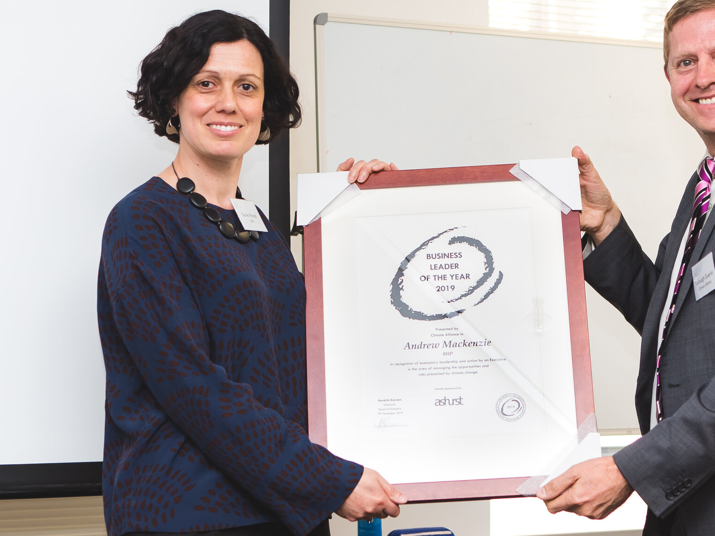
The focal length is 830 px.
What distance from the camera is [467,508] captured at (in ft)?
11.2

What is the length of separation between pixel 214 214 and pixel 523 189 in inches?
25.2

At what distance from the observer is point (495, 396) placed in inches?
63.7

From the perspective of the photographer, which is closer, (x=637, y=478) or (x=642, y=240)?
(x=637, y=478)

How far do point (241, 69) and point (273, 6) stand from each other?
1.48ft

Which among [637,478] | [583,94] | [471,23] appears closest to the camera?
[637,478]

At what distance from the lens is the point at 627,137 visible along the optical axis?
2.87m

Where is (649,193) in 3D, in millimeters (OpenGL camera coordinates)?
(1027, 261, -2874)

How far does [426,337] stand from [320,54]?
4.30 ft

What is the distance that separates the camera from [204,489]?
4.68 feet

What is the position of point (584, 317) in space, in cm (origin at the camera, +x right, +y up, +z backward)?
(45, -10, -165)

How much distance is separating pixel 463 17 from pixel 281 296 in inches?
91.0

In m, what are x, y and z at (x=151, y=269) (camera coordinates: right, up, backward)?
(-0.36, 0.00, -1.45)

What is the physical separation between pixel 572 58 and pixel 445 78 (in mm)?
473

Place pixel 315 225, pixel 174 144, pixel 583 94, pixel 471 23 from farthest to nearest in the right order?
1. pixel 471 23
2. pixel 583 94
3. pixel 174 144
4. pixel 315 225

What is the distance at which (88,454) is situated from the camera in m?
1.93

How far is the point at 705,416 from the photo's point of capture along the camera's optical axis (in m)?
1.41

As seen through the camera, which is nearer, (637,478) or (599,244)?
(637,478)

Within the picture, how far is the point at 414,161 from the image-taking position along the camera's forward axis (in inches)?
107

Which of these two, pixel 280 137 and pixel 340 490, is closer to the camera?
pixel 340 490

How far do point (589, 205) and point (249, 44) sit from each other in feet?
2.82

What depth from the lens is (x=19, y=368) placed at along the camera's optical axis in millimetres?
1887

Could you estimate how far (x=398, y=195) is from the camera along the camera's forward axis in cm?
175
